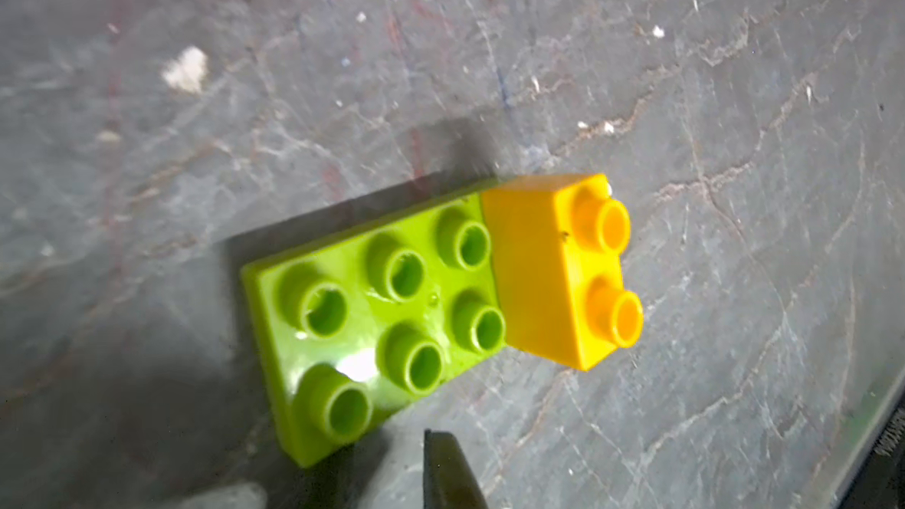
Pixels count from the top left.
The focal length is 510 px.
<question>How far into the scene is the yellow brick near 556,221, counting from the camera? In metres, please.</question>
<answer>0.091 metres</answer>
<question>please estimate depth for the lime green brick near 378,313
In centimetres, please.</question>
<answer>8.8 centimetres</answer>
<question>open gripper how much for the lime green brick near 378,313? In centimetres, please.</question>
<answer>3.1 centimetres</answer>
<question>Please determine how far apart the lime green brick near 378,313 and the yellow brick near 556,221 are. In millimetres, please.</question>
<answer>35 millimetres</answer>
